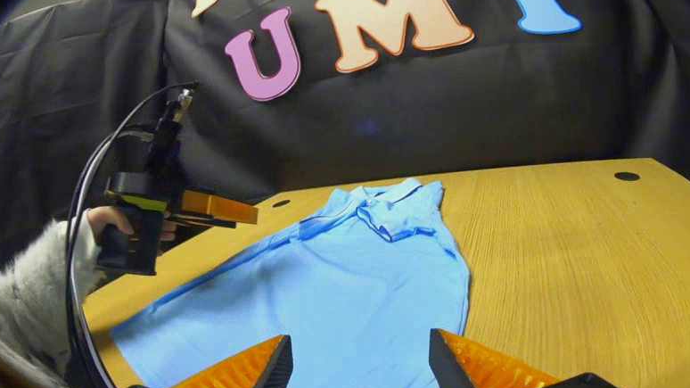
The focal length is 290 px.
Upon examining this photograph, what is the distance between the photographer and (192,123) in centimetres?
95.5

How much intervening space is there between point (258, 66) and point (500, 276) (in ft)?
2.878

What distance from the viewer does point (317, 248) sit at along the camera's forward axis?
0.422 m

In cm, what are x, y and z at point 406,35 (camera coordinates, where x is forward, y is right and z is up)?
(60.4, 14.6, 45.8)

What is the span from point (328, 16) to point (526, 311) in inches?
33.34

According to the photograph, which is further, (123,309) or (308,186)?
(308,186)

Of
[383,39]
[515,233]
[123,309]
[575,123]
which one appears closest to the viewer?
[515,233]

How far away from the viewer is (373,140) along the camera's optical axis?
755mm

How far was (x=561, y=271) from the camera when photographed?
0.677 feet

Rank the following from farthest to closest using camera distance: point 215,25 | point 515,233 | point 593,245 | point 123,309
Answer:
point 215,25, point 123,309, point 515,233, point 593,245

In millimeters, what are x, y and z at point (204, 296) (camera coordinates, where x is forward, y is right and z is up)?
(340, -199, -158)

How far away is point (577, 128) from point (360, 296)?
65.8 cm

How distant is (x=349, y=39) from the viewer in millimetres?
661

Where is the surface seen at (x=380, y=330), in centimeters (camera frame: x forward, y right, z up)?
(21.7, 2.9, -13.2)

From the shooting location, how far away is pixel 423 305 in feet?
0.768

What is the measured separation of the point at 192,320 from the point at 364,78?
70.1cm

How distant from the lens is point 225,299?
0.322 meters

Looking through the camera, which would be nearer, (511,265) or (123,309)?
(511,265)

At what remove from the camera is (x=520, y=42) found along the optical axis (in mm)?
484

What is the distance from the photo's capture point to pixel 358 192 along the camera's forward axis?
659mm

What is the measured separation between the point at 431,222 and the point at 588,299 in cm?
24.4

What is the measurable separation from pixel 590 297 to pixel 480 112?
56.1 cm

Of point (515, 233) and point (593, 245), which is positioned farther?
point (515, 233)
